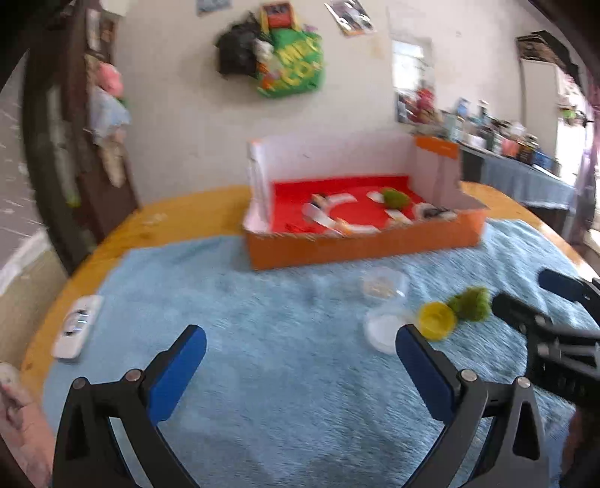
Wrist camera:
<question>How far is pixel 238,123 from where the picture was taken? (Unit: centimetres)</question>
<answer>I'd estimate 107.5 cm.</answer>
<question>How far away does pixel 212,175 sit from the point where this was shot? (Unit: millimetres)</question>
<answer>It's 1228 mm away.</answer>
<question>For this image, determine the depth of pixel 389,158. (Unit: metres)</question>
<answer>I'd say 0.365 m.</answer>
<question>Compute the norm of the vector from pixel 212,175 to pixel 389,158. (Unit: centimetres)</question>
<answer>Estimated: 113.9 cm.</answer>
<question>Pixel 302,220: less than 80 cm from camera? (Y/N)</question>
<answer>Y.</answer>
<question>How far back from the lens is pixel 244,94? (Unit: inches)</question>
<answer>Maybe 38.4 in.</answer>
